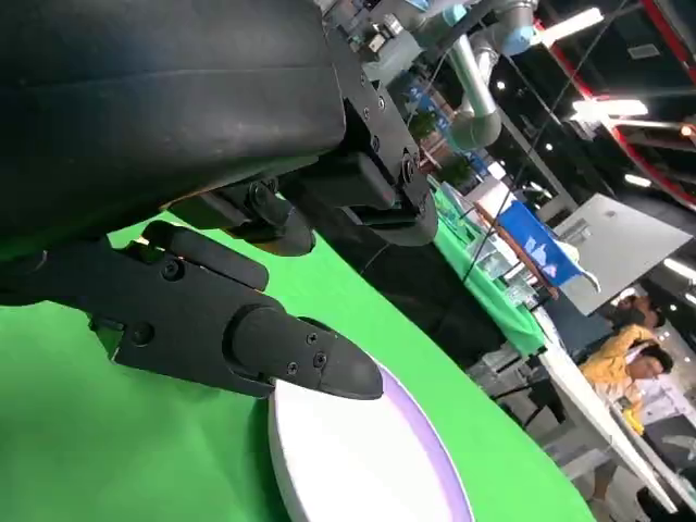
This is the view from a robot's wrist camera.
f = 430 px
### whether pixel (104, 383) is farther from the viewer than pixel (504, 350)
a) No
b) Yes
a

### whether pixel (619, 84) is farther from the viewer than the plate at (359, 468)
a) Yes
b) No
a

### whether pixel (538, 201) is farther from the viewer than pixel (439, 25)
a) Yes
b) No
a

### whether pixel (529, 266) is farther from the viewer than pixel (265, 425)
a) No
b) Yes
b

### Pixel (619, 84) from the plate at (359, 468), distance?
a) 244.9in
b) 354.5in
a

